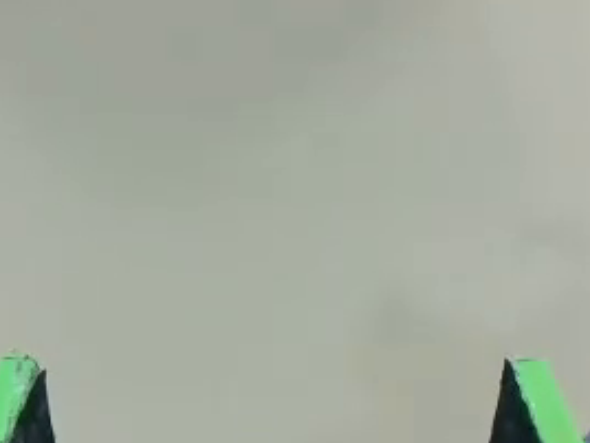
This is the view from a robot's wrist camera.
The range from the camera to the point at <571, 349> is 47.0 centimetres.
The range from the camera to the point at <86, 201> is 42.1 centimetres.
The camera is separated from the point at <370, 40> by 45.2 centimetres.
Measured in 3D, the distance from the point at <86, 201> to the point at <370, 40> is 18.4 centimetres.
